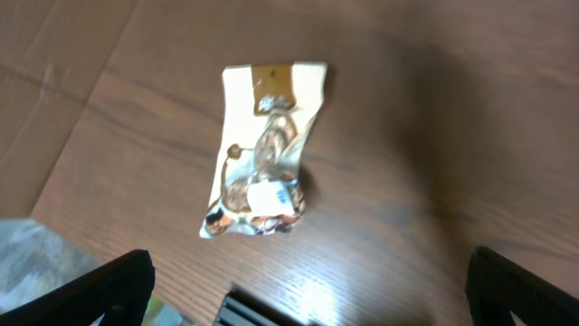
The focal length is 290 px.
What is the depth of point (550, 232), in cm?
31.9
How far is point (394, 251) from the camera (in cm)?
34.7
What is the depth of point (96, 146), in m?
0.454
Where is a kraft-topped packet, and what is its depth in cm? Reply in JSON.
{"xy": [274, 93], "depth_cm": 38.5}
